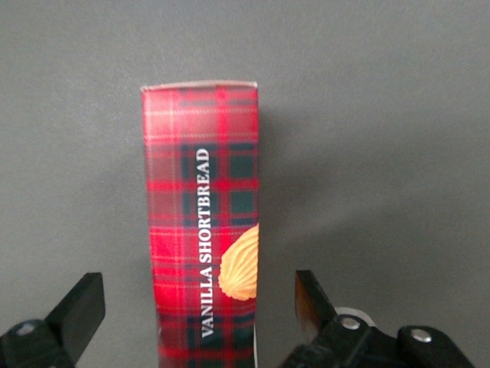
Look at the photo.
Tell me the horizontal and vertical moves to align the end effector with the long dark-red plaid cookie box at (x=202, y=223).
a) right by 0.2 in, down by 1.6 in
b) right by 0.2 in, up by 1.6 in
b
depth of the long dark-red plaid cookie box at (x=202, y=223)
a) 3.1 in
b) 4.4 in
b
